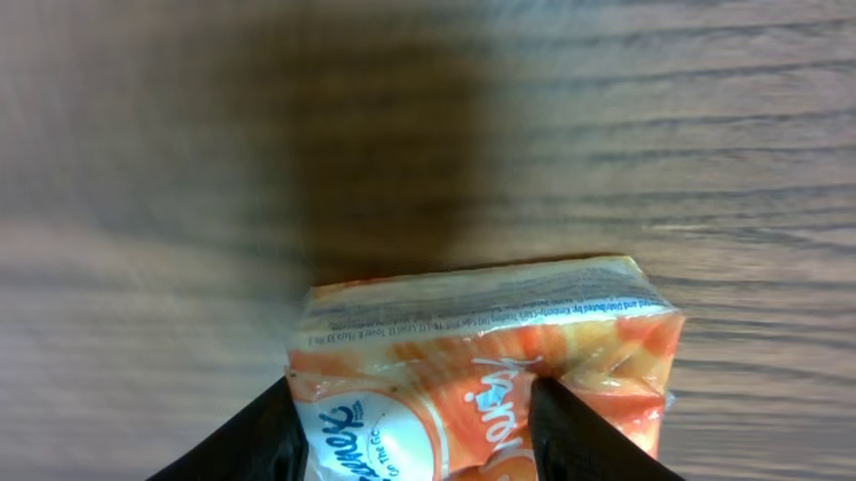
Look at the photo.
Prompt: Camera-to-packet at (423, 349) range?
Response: 81 millimeters.

